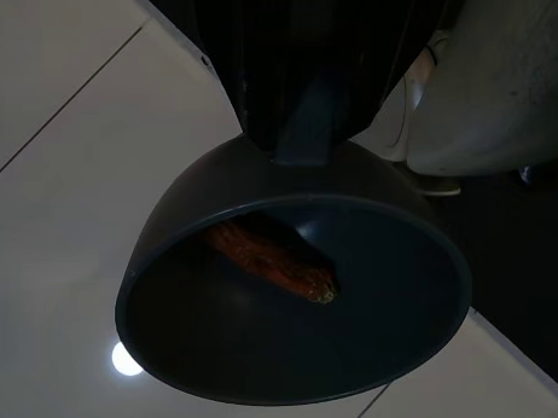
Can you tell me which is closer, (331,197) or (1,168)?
(331,197)

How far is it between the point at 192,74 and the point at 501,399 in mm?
561

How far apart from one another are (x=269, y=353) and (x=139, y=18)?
512mm

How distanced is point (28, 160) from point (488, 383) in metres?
0.641

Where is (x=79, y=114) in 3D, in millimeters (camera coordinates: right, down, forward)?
(-247, -118, 581)

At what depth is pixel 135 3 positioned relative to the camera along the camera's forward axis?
580 mm

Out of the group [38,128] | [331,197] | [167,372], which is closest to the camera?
[331,197]

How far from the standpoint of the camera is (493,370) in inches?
24.22

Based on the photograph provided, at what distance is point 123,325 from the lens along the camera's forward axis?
5.54 inches

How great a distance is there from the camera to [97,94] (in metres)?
0.581

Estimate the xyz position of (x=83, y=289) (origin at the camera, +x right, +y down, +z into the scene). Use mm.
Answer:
(-252, 103, 611)

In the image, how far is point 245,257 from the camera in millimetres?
176

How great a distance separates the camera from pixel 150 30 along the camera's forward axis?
0.582 m

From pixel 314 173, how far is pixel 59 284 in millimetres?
596

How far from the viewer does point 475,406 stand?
618mm

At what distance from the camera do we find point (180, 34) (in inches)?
22.72

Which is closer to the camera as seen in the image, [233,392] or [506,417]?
[233,392]

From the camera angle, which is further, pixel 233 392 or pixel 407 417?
pixel 407 417

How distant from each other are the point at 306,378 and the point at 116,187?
1.501 ft

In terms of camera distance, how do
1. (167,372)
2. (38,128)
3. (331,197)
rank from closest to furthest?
(331,197)
(167,372)
(38,128)

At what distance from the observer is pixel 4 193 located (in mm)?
582

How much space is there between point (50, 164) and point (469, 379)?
23.25 inches

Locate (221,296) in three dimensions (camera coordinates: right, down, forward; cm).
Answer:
(-2.3, 3.5, 19.5)
